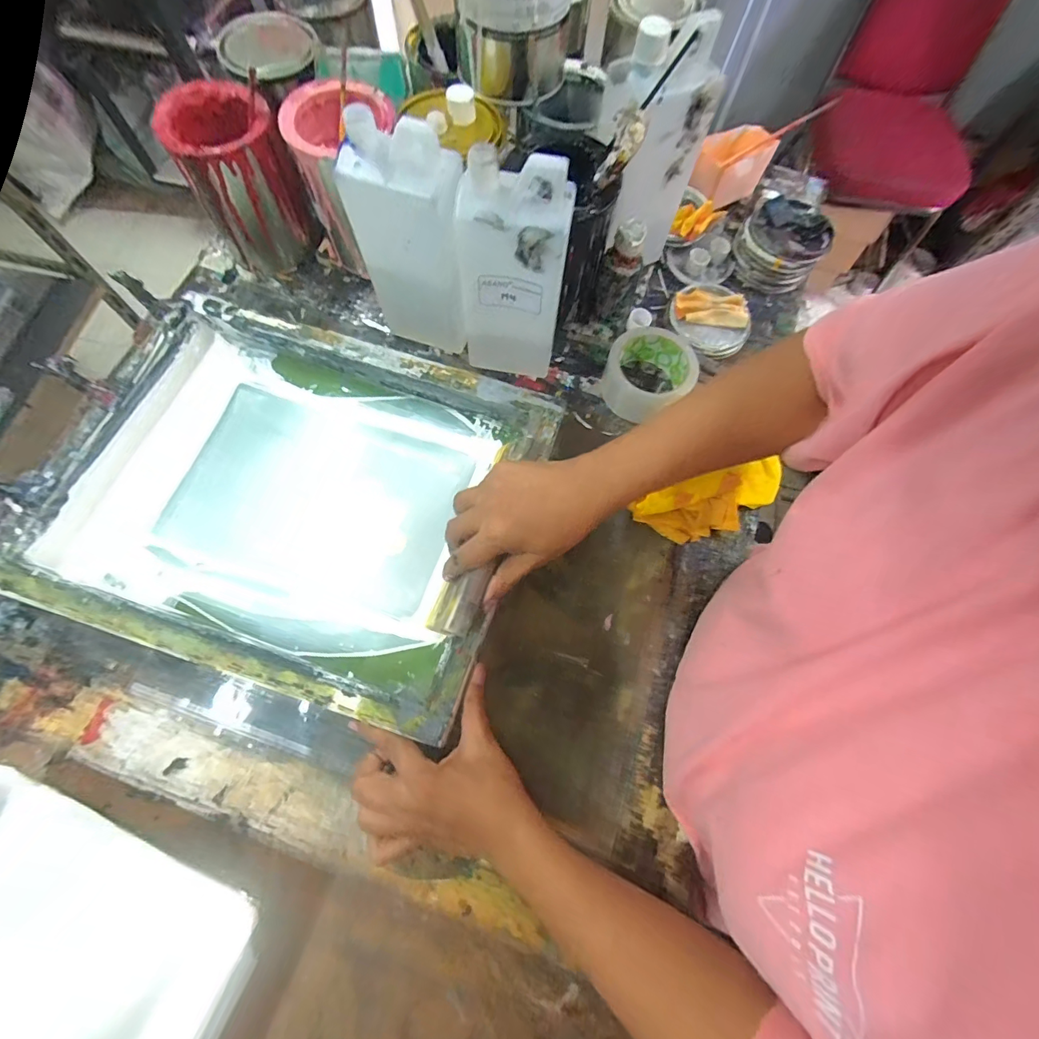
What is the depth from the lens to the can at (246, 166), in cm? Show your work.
Opposite edges: (176, 86), (297, 269)
Real span across the view ≈ 25.0 cm
Span in the image = √((297 - 176)² + (269 - 86)²) = 219 px
Focal length ≈ 450 px
Distance from the camera = focal length × real span / span in the image = 450 × 25.0 / 219 = 51.4 cm
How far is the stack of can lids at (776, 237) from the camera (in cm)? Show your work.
Opposite edges: (733, 243), (832, 243)
Real span across the view ≈ 12.9 cm
Span in the image = 832 - 733 = 99 px
Distance from the camera = focal length × real span / span in the image = 450 × 12.9 / 99 = 58.6 cm
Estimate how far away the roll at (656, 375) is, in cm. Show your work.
Opposite edges: (601, 376), (699, 376)
Real span across the view ≈ 11.1 cm
Span in the image = 699 - 601 = 98 px
Distance from the camera = focal length × real span / span in the image = 450 × 11.1 / 98 = 51.0 cm
